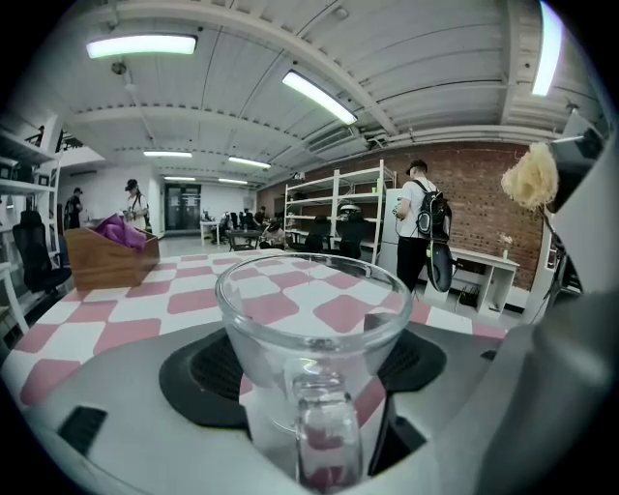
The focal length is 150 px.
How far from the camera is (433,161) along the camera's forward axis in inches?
74.97

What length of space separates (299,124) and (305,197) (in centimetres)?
210.7

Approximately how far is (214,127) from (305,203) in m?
2.949

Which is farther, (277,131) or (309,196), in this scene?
(309,196)

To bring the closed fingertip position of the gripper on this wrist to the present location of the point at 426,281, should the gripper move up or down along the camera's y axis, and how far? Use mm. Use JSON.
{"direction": "down", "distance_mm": 575}

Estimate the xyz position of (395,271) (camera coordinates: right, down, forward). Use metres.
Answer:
(1.353, 0.380, 2.128)

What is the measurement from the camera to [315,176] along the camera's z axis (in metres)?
4.216

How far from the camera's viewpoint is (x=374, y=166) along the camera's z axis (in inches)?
110.53

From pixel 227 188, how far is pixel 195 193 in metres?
1.473

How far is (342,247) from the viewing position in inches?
94.75

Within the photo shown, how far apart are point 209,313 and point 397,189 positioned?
99.92 inches

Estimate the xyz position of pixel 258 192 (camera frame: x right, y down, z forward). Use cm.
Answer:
(-230.7, -244.1, 606.5)

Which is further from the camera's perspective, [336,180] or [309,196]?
[309,196]

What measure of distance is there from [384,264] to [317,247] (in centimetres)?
122.8

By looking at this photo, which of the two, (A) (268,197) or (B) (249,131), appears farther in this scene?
(A) (268,197)

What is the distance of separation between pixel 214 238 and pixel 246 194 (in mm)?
2348

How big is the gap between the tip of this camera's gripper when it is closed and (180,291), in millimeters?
246

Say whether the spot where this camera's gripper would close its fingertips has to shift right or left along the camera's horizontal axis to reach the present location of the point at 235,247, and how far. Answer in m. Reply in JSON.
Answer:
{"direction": "left", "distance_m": 1.402}

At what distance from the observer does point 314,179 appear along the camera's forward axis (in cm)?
424.0

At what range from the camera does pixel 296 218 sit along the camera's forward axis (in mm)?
4568

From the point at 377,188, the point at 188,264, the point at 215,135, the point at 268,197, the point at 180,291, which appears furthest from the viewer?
the point at 268,197

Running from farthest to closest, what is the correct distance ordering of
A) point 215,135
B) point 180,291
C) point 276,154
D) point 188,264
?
1. point 276,154
2. point 215,135
3. point 188,264
4. point 180,291

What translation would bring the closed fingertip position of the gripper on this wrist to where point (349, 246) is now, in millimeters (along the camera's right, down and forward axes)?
(592, -76, 2080)

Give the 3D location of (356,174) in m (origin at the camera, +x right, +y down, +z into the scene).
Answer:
(0.868, -1.386, 2.523)

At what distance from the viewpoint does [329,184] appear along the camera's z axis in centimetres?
339.0

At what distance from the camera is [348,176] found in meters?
2.683

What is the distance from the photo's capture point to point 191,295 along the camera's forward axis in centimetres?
19.3
